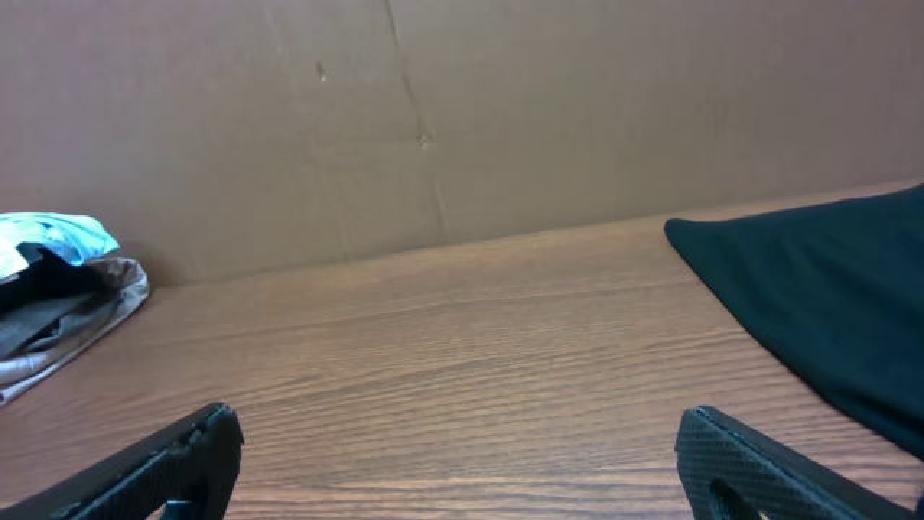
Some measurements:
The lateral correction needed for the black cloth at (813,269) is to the right.
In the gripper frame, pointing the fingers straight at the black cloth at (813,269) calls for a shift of 0.314 m to the right and 0.109 m down.
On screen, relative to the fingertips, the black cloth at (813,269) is higher.
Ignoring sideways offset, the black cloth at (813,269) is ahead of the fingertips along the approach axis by 0.301 m.
